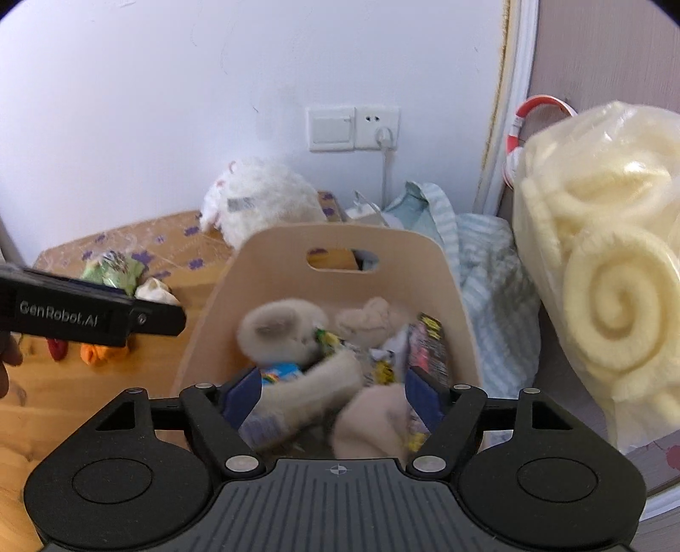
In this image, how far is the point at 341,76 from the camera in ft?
1.51

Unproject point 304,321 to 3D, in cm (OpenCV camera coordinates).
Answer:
(-3.0, 2.1, 27.8)

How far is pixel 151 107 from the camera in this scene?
41.7 cm

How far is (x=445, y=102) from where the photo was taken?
0.52 metres

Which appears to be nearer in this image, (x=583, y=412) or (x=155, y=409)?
(x=155, y=409)

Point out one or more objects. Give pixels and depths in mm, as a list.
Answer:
- dark snack packet [428,344]: 256 mm
- plush toy [284,336]: 270 mm

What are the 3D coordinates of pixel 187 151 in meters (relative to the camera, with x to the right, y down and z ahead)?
(-0.283, -0.274, 0.499)

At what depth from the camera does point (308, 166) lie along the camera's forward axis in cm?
57.5

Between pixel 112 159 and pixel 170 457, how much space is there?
25.64 inches

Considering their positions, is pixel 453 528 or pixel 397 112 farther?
pixel 397 112

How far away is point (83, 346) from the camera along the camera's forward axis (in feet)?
1.07

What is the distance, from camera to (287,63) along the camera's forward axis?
16.77 inches

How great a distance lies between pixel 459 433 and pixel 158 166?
644 mm

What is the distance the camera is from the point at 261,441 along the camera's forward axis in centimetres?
20.3

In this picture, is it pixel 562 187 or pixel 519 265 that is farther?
pixel 519 265

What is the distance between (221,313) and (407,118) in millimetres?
510

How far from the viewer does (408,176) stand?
627mm

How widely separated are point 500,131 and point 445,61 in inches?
7.73
